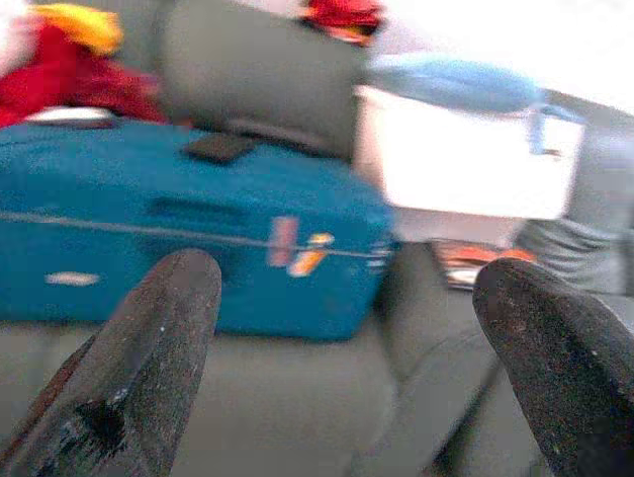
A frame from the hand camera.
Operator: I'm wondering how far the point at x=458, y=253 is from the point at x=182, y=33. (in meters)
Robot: 0.795 m
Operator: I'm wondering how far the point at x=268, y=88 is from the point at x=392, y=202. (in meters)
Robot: 0.449 m
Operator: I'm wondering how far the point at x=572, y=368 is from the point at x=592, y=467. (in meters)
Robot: 0.015 m
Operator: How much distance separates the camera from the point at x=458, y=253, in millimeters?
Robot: 813 mm
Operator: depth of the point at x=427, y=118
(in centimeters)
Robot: 73.3 cm
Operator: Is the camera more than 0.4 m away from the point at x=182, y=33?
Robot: yes
